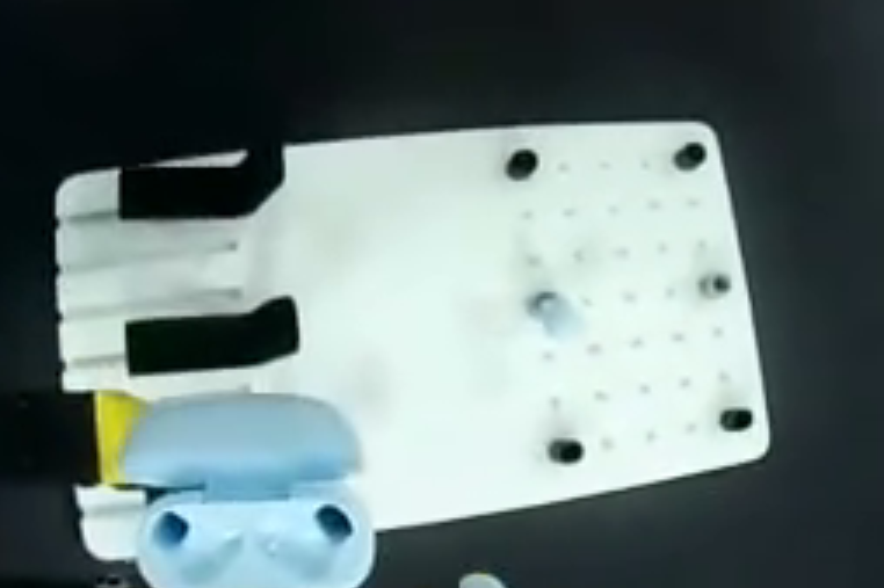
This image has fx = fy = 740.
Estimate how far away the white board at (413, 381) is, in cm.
30.5
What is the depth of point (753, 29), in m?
0.356
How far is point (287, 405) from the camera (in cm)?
13.3
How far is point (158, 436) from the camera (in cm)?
12.8
